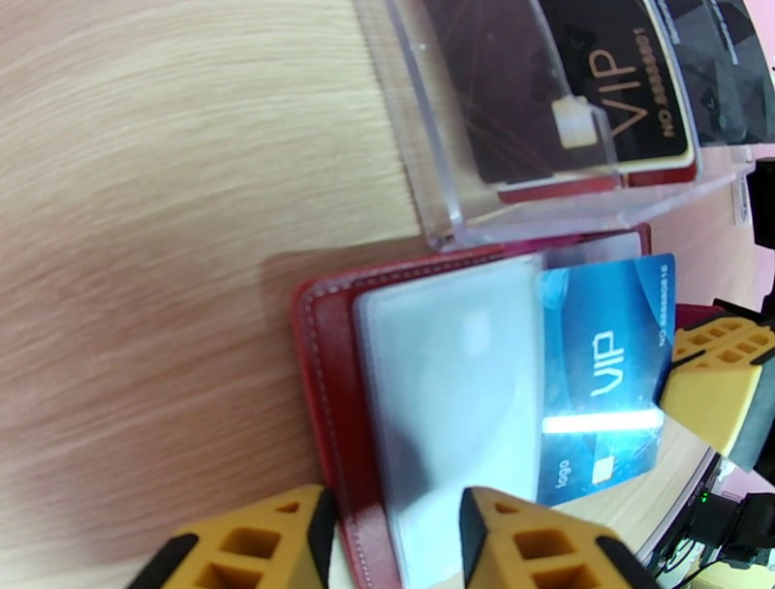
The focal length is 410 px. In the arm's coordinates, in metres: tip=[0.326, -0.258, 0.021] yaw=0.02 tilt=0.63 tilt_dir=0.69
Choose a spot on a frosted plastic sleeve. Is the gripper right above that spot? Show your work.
Frosted plastic sleeve: pixel (445, 406)
Spot straight below the gripper: (396, 496)
Error right in the picture ≈ 0.012 m
Error up in the picture ≈ 0.023 m
Picture right, in the arm's axes = (cos(yaw), sin(yaw)) = (cos(0.02), sin(0.02)) = (1.000, 0.020)
Picture up, in the arm's axes = (-sin(yaw), cos(yaw)) = (-0.020, 1.000)
Move = error right * picture right + error up * picture up = 0.012 * (1.000, 0.020) + 0.023 * (-0.020, 1.000) = (0.012, 0.023) m
Goal = tip + move = (0.326, -0.258) + (0.012, 0.023) = (0.338, -0.235) m
Length of the move = sqrt(0.012^2 + 0.023^2) = 0.026 m
Lined up (within 0.02 m)? 0.026 >= 0.02, so no
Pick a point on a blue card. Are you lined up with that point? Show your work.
Blue card: pixel (606, 379)
Spot straight below the gripper: (396, 496)
Error right in the picture ≈ 0.069 m
Error up in the picture ≈ 0.022 m
Picture right, in the arm's axes = (cos(yaw), sin(yaw)) = (cos(0.02), sin(0.02)) = (1.000, 0.020)
Picture up, in the arm's axes = (-sin(yaw), cos(yaw)) = (-0.020, 1.000)
Move = error right * picture right + error up * picture up = 0.069 * (1.000, 0.020) + 0.022 * (-0.020, 1.000) = (0.069, 0.023) m
Goal = tip + move = (0.326, -0.258) + (0.069, 0.023) = (0.395, -0.235) m
Length of the move = sqrt(0.069^2 + 0.023^2) = 0.073 m
Lined up (within 0.02 m)? 0.073 >= 0.02, so no
